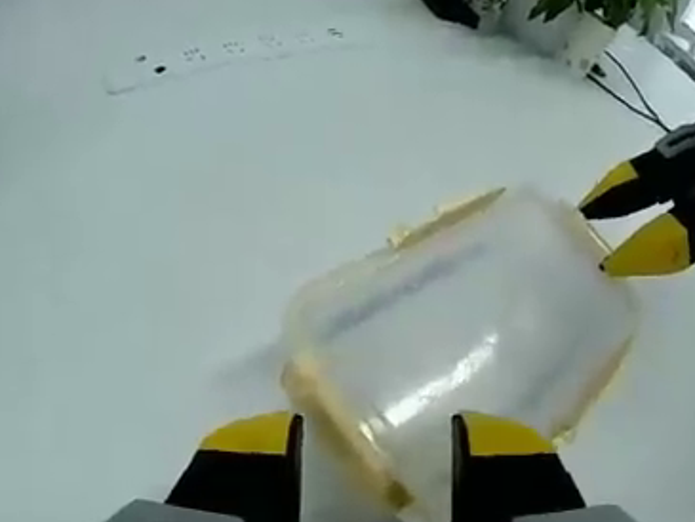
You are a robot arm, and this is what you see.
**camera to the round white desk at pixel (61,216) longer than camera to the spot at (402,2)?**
No.

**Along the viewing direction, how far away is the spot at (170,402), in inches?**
7.0 in.

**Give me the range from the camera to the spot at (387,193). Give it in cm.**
28.6 cm.

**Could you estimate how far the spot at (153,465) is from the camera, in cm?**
15.9 cm.

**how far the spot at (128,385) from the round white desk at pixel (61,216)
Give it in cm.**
12.6 cm.

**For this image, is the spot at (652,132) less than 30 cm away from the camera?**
No.

